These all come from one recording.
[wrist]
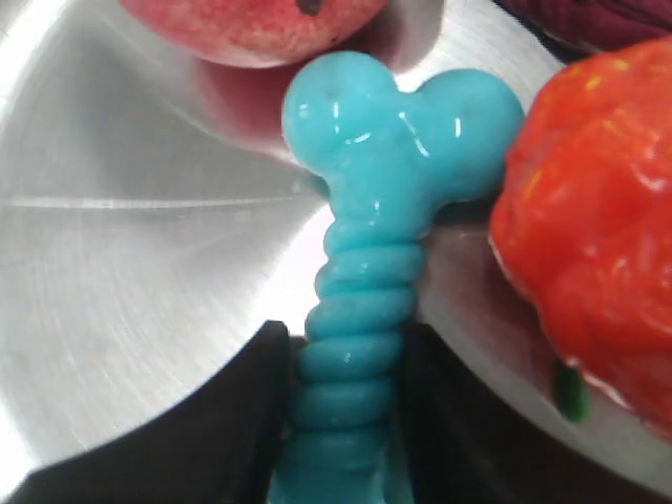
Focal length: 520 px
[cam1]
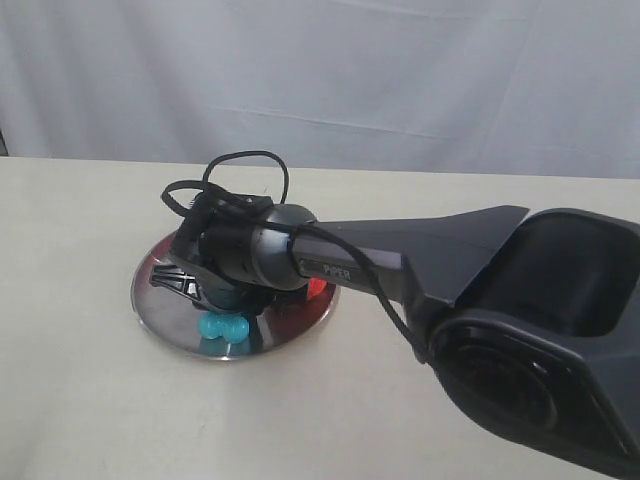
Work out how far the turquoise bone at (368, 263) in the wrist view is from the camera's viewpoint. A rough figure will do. about 4 in
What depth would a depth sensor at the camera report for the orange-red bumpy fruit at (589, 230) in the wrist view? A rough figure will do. about 3 in
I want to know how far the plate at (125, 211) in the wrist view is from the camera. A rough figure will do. about 6 in
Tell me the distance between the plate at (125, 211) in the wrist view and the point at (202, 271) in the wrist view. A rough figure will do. about 1 in
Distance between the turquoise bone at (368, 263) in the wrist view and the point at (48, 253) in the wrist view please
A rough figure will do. about 4 in
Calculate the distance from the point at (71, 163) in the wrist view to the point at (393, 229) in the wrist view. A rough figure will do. about 4 in
